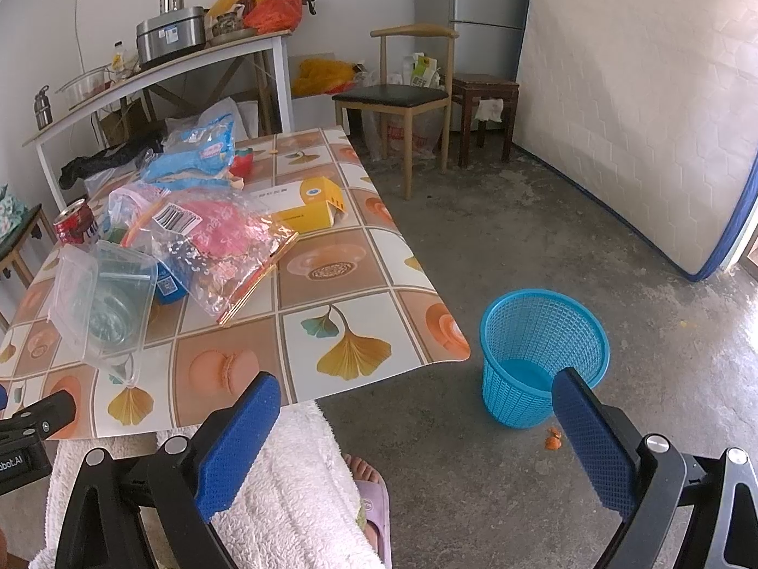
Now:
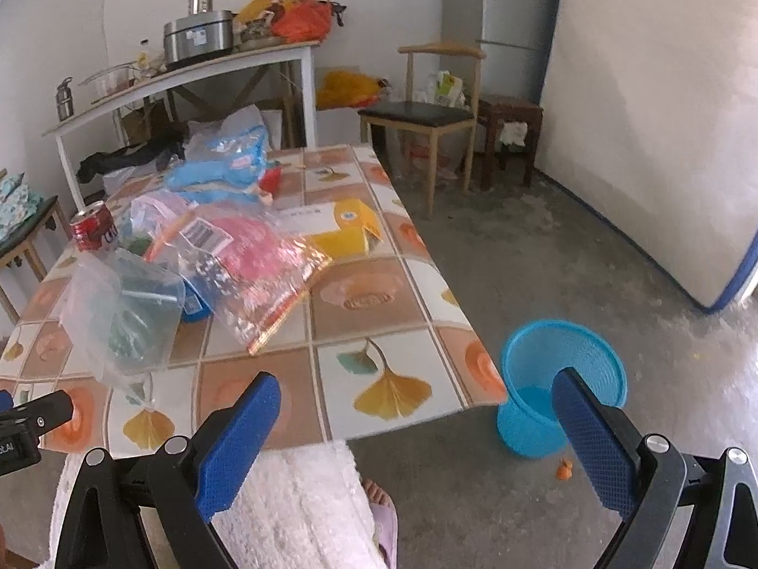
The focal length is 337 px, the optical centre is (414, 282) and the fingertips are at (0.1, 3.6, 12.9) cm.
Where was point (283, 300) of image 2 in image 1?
[251, 274]
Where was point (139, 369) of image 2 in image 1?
[121, 351]
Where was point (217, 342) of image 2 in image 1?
[191, 318]
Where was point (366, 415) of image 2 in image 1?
[328, 376]
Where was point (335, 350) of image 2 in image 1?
[300, 317]
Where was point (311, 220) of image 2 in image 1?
[277, 198]
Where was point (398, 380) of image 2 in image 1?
[359, 341]
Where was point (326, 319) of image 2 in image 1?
[291, 289]
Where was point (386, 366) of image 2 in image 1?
[347, 329]
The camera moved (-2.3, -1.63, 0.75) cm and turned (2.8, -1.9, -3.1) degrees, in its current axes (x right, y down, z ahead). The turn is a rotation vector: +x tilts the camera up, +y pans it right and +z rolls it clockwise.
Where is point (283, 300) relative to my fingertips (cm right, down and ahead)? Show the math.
Same point in image 1: (251, 274)
Lens distortion: too large to triangulate
Depth by eye ≈ 26.3 cm
Right of the camera ≈ -10.7 cm
Down from the camera ≈ 1.4 cm
From the fingertips = (right, down, depth) - fingertips = (-10.7, 1.4, 26.3) - (0.1, 3.6, 12.9) = (-10.8, -2.2, 13.4) cm
Between the fingers? no
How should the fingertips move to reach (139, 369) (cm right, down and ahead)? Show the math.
Same point in image 1: (121, 351)
Lens distortion: too large to triangulate
Depth by eye ≈ 20.9 cm
Right of the camera ≈ -23.4 cm
Down from the camera ≈ 7.4 cm
From the fingertips = (right, down, depth) - fingertips = (-23.4, 7.4, 20.9) - (0.1, 3.6, 12.9) = (-23.5, 3.8, 8.0) cm
Between the fingers? no
